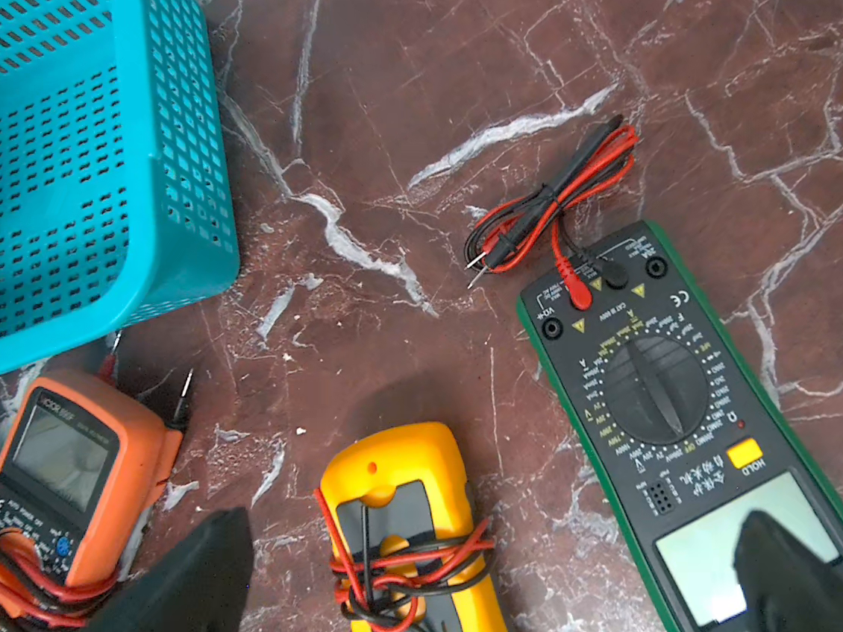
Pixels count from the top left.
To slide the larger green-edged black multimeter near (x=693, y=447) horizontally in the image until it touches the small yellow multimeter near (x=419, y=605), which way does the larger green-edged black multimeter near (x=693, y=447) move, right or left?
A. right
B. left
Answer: B
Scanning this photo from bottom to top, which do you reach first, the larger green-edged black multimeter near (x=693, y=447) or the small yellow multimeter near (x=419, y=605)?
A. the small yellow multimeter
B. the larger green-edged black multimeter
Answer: A
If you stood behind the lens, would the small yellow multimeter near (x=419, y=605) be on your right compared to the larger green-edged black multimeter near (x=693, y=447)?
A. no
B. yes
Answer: A
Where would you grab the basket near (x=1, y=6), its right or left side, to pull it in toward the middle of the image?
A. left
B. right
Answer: B
